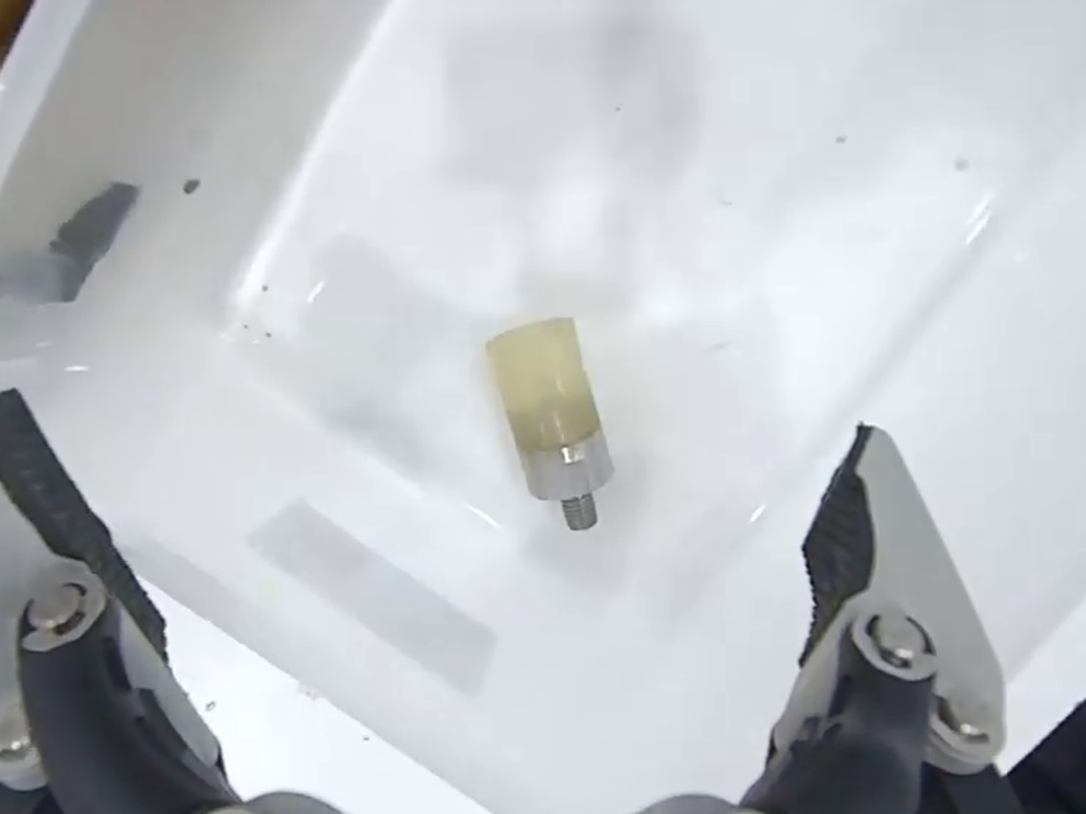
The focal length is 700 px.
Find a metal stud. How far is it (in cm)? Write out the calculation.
Position in the image: (543, 416)
Edge pixels: (526, 324), (581, 529)
Apparent size = √((581 − 526)² + (529 − 324)²) = 212 px
Physical size ≈ 6.1 cm
Distance = focal length × physical size ÷ apparent size = 700 × 6.1 ÷ 212 = 20.1 cm
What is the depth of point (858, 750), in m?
0.069
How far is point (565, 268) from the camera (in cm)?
19.8
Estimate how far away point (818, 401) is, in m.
0.199
